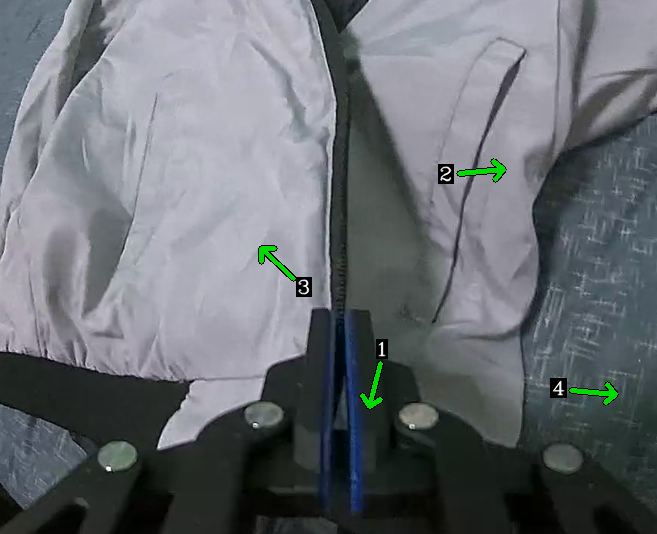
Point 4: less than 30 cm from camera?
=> Yes
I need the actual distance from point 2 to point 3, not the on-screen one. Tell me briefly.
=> roughly 9.6 cm
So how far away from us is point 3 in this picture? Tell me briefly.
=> Around 16.8 cm.
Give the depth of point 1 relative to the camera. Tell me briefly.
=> Close to 8.5 cm.
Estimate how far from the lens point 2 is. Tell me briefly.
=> It's 16.6 cm away.
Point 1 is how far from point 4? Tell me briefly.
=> Around 13.7 cm.
